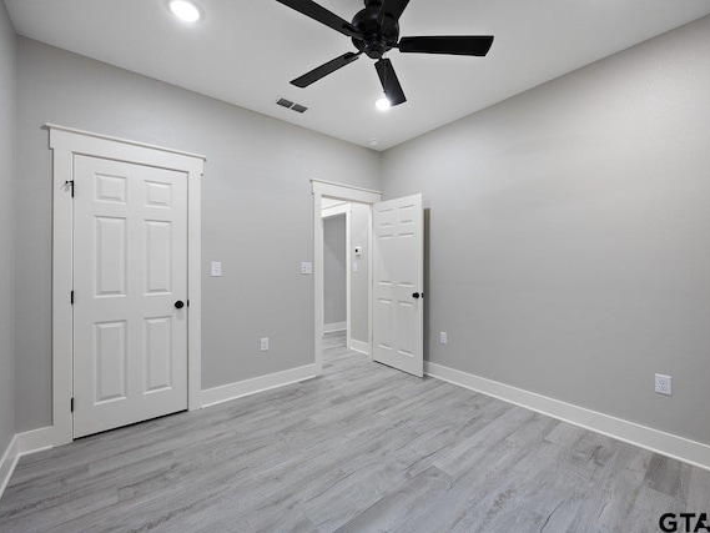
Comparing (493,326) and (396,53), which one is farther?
(493,326)

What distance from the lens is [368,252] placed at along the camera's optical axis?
175 inches

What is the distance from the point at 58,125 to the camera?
2.31 meters

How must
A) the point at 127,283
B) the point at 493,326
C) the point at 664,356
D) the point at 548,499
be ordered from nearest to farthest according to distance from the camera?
the point at 548,499 → the point at 664,356 → the point at 127,283 → the point at 493,326

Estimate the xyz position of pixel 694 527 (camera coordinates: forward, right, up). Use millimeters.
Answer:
(1504, 1653, -1268)

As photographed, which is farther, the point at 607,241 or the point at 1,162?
the point at 607,241

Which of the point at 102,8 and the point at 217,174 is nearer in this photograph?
the point at 102,8

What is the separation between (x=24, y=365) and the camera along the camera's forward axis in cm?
222

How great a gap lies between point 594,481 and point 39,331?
367 centimetres

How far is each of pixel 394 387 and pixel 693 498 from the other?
7.02 feet

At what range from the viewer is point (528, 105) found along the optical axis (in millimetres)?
2799

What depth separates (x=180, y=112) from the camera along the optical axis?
284 cm

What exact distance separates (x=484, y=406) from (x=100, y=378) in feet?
10.2

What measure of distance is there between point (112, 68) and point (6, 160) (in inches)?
41.3

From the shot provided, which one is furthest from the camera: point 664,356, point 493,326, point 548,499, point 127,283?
point 493,326

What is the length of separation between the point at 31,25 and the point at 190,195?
1.33 m

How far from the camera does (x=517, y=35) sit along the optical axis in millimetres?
2119

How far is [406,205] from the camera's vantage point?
3685mm

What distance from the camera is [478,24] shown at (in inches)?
79.9

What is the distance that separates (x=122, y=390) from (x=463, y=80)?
367 cm

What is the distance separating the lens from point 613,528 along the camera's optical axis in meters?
1.50

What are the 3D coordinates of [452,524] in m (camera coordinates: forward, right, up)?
(1.56, 0.48, -1.27)

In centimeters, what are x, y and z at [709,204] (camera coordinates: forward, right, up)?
(194, 223, 39)
